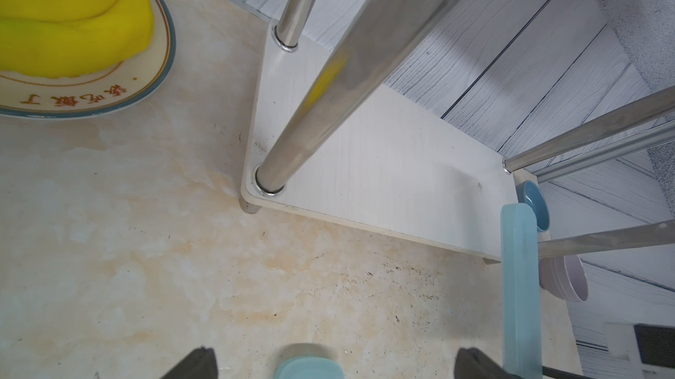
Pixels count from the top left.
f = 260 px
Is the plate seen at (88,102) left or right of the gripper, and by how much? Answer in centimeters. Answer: 19.7cm left
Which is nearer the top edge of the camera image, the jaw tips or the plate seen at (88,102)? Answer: the plate seen at (88,102)
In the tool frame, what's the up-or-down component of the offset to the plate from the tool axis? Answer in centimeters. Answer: 6.8cm up
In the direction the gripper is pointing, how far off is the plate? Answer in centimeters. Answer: about 16.4cm
